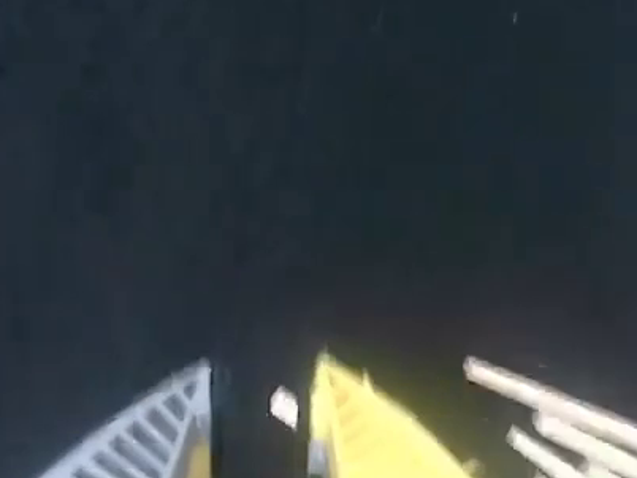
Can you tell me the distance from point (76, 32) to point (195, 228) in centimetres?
6.8

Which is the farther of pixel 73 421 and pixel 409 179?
pixel 409 179

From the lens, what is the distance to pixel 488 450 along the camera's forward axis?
19.0 centimetres

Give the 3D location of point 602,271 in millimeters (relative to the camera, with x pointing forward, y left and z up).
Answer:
(206, -80, -9)

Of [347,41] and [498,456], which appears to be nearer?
[498,456]

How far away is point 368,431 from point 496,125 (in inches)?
4.99

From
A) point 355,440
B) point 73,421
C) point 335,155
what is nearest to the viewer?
point 355,440

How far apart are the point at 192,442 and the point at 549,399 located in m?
0.114

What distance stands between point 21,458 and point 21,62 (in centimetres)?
10.9

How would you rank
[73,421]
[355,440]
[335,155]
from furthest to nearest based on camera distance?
[335,155]
[73,421]
[355,440]

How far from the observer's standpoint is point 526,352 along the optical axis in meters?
0.198

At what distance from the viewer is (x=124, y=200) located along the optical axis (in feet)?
0.647

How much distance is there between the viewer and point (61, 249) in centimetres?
19.2

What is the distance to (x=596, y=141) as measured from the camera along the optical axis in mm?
216

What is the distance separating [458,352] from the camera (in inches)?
7.72

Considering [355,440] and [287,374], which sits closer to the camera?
[355,440]

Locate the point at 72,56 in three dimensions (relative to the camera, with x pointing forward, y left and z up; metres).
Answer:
(0.207, 0.070, 0.052)

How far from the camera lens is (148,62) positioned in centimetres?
20.8

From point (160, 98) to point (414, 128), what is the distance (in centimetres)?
7.3

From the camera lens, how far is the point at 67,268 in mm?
191

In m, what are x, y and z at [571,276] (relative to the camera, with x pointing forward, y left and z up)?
(0.205, -0.071, -0.011)

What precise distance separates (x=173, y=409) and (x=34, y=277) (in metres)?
0.091

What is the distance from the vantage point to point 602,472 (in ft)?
0.627
